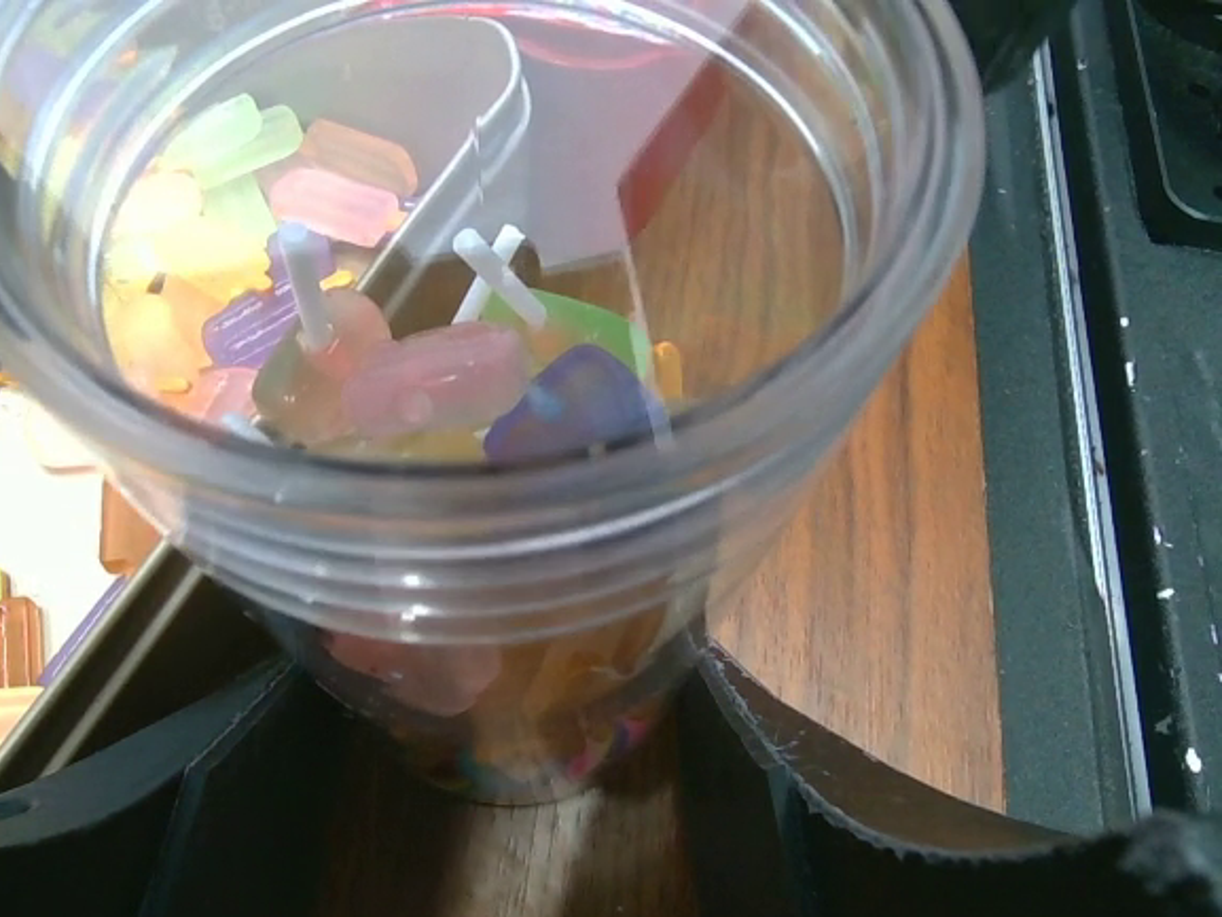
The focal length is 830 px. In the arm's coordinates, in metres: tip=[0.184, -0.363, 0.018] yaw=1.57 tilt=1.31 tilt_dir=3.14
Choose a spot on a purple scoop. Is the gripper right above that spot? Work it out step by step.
Purple scoop: at (583, 401)
Going straight down, the gripper lands at: (512, 651)
Offset right in the image ≈ 0.010 m
Offset up in the image ≈ 0.009 m
Image right, in the arm's axes = (cos(yaw), sin(yaw)) = (cos(1.57), sin(1.57)) = (0.001, 1.000)
Image up, in the arm's axes = (-sin(yaw), cos(yaw)) = (-1.000, 0.001)
Move = offset right * image right + offset up * image up = 0.010 * (0.001, 1.000) + 0.009 * (-1.000, 0.001) = (-0.009, 0.010) m
Goal = tip + move = (0.184, -0.363) + (-0.009, 0.010) = (0.175, -0.353) m
Distance to move = sqrt((-0.009)^2 + 0.010^2) = 0.013 m
Lined up (within 0.02 m)? 0.013 < 0.02, so yes
